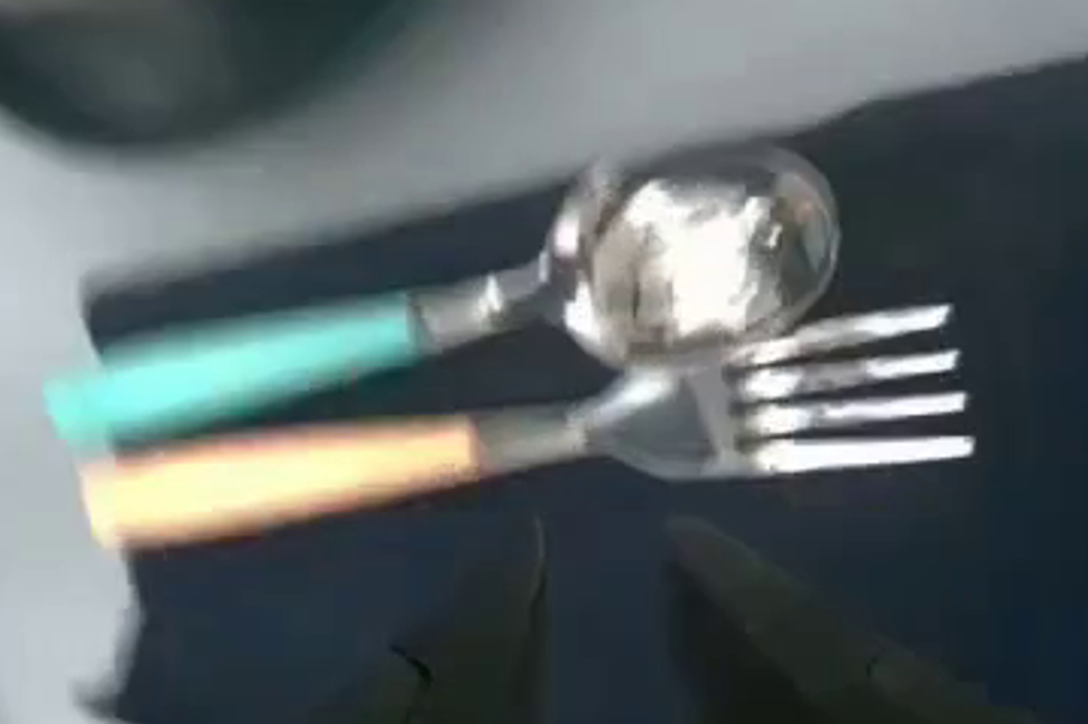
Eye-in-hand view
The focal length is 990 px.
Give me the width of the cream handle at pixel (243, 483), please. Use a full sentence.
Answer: In reality, the cream handle at pixel (243, 483) is 1.9 cm wide.
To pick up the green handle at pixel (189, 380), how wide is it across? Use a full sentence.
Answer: The green handle at pixel (189, 380) is roughly 2.1 cm across.
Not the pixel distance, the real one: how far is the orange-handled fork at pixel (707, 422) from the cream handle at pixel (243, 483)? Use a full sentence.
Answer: The cream handle at pixel (243, 483) lies at a distance from the orange-handled fork at pixel (707, 422) of about 10.3 cm.
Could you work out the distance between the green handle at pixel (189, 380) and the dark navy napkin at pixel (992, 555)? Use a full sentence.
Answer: Going straight from the green handle at pixel (189, 380) to the dark navy napkin at pixel (992, 555) covers 16.4 cm.
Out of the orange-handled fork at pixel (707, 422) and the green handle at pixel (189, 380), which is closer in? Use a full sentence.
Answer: Between the orange-handled fork at pixel (707, 422) and the green handle at pixel (189, 380), the one more in the foreground is the orange-handled fork.
